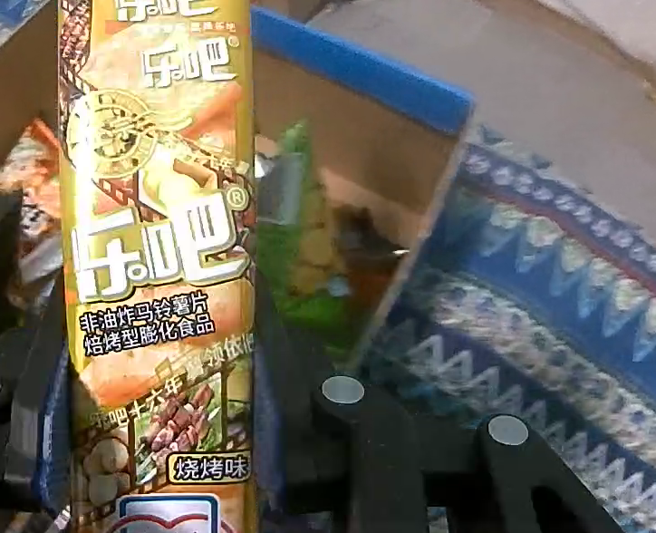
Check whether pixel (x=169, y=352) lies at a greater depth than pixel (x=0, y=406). yep
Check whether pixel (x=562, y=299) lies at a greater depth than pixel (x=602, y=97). nope
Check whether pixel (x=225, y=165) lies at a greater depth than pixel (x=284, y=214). nope
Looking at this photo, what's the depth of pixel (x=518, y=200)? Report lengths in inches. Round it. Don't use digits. twelve inches
